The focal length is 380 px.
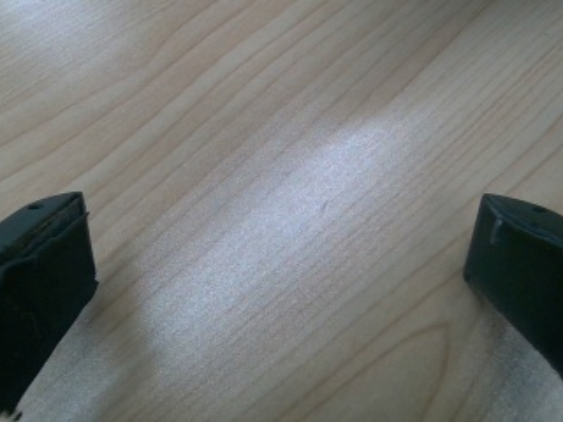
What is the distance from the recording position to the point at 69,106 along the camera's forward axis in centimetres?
12.1

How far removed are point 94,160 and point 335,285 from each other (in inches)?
3.16

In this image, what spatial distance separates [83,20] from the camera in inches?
5.43

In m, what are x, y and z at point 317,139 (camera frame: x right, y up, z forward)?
(0.011, 0.022, 0.118)

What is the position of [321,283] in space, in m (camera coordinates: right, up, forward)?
(0.010, -0.019, 0.099)

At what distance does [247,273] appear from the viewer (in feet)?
0.329

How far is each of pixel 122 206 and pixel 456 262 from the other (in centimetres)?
9.3

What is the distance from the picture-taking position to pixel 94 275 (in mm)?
90

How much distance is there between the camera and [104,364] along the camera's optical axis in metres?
0.090

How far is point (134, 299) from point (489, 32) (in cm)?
14.5

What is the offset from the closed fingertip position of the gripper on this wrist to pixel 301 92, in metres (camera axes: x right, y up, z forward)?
(0.004, 0.041, 0.013)

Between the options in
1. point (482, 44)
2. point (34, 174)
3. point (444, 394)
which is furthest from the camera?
point (482, 44)

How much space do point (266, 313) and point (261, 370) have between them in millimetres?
13

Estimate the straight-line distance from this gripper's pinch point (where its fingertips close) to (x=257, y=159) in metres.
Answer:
0.020

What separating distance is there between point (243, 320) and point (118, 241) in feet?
0.135

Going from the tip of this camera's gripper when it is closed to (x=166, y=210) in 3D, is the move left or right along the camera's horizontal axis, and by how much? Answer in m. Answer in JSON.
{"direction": "left", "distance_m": 0.035}

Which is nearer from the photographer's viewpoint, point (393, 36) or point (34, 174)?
point (34, 174)

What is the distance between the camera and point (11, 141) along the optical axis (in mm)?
115

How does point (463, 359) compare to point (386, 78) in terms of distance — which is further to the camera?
point (386, 78)

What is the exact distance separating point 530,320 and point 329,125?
73 millimetres

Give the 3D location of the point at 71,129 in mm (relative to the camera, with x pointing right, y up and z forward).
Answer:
(-67, 26, 118)

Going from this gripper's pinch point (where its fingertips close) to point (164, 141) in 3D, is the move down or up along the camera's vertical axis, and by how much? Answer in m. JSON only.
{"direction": "up", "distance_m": 0.024}

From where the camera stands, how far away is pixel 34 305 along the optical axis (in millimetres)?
63

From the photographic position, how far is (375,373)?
0.091 meters

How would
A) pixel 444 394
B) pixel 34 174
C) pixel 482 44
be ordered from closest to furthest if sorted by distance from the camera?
pixel 444 394 < pixel 34 174 < pixel 482 44

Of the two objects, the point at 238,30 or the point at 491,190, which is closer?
the point at 491,190

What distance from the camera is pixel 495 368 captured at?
92mm
